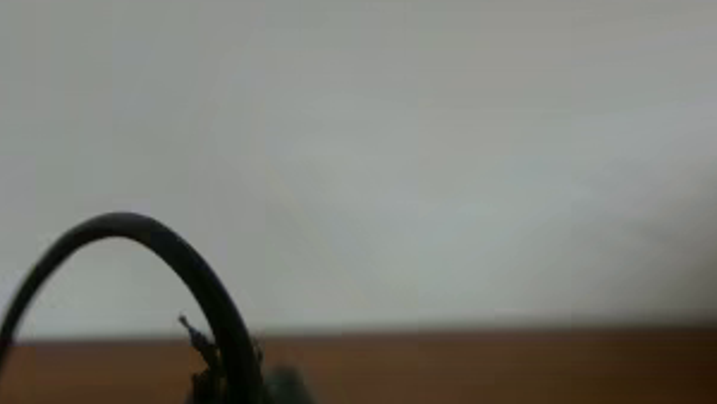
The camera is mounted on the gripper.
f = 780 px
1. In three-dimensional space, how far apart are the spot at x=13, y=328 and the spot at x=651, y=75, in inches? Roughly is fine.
It comes to 17 inches.
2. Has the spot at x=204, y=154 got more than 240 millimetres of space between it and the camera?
yep
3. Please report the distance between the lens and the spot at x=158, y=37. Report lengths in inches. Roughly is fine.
13 inches from the camera.
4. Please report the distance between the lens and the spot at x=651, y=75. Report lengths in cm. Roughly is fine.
Its depth is about 54 centimetres.
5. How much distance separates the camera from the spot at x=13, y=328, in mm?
452 millimetres, roughly.
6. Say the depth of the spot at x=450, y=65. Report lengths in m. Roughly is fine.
0.44 metres or so.
